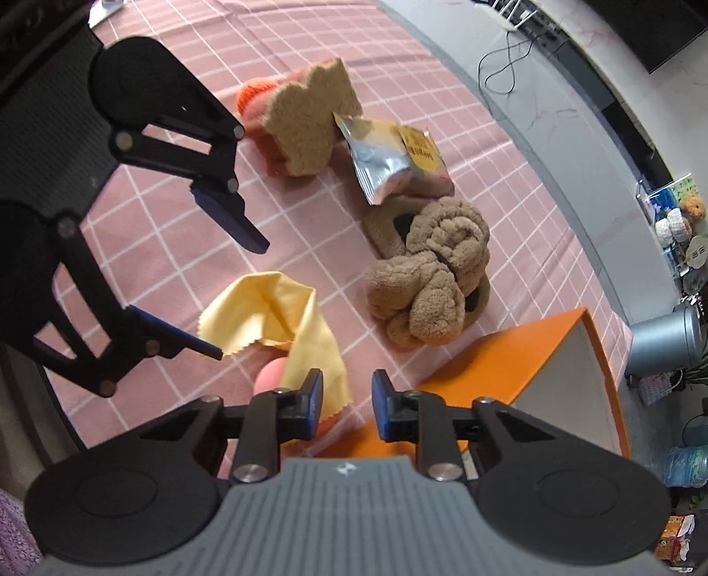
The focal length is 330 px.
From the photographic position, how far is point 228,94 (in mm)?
264

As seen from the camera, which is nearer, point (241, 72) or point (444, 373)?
point (444, 373)

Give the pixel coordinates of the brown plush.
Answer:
[436,284]

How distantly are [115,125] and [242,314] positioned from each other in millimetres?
136

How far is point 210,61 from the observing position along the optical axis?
0.268m

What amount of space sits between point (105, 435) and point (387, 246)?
0.253 m

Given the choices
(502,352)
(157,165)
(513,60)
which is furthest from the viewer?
(513,60)

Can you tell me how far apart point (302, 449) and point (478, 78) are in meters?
1.603

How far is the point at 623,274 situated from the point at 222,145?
160.9 cm

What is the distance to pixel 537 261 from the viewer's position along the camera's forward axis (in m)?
0.345

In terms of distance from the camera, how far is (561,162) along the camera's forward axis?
1107 millimetres

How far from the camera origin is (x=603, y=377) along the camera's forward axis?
183 millimetres

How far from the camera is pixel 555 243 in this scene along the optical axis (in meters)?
0.370

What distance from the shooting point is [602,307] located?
38.0cm

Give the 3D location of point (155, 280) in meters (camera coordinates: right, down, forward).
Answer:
(-0.135, -0.014, 0.204)

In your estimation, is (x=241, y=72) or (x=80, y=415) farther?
(x=241, y=72)

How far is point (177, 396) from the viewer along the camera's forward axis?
0.624 ft

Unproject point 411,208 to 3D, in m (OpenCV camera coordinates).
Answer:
(0.055, -0.079, 0.271)
